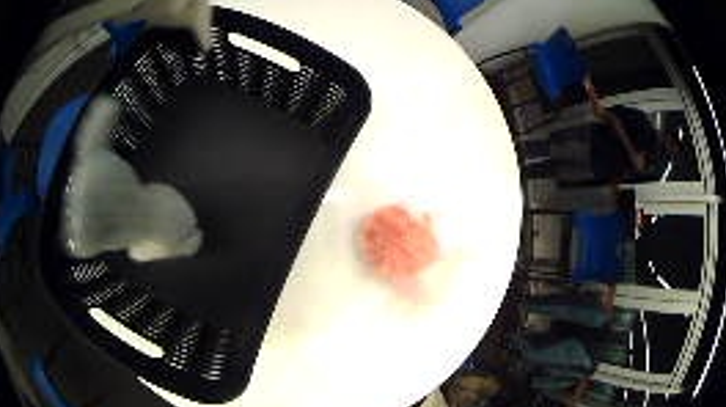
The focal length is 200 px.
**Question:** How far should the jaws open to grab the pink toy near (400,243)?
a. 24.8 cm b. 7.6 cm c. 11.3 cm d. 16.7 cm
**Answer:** c

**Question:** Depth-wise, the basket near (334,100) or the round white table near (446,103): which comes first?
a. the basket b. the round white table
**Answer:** a

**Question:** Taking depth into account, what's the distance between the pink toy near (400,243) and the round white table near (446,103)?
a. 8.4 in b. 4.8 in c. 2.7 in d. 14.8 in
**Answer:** d

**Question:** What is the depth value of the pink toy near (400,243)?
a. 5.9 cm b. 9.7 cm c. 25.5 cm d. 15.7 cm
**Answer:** c

